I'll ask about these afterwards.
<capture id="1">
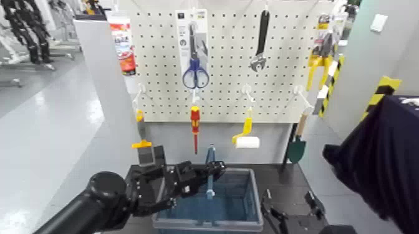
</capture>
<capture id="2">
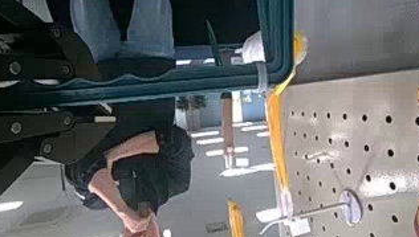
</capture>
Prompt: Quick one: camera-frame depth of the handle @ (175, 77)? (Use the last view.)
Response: Along the camera's viewing axis, the handle @ (175, 77) is 13.3 centimetres out.

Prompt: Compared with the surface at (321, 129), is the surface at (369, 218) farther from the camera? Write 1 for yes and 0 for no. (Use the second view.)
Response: 0

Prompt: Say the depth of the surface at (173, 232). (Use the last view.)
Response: The camera is separated from the surface at (173, 232) by 359.2 centimetres.

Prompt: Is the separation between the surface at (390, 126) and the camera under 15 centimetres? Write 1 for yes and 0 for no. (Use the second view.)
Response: 0

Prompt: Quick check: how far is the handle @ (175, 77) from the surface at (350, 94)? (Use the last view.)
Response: The direct distance between the handle @ (175, 77) and the surface at (350, 94) works out to 21.3 centimetres.

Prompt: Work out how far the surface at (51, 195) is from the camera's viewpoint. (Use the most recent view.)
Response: The surface at (51, 195) sits 397.6 centimetres from the camera.

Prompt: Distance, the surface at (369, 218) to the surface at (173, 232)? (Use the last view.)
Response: Straight-line distance, the surface at (369, 218) to the surface at (173, 232): 361.4 centimetres.

